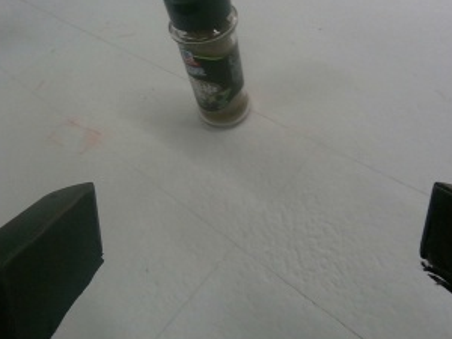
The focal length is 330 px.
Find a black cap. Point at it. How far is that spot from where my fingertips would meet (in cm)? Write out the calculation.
Where the fingertips would meet: at (255, 193), depth ≈ 11.2 cm
Black cap: at (198, 11), depth ≈ 17.5 cm
Forward = object depth - fingertip depth = 17.5 - 11.2 = 6.3 cm
Right of the fingertips ≈ -2.6 cm
Down from the fingertips ≈ -9.4 cm
Distance = √(forward² + right² + down²) = √(6.3² + (-2.6)² + (-9.4)²) = 11.6 cm
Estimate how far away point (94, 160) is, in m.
0.254
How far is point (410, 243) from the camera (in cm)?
18.2
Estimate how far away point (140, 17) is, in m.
0.364
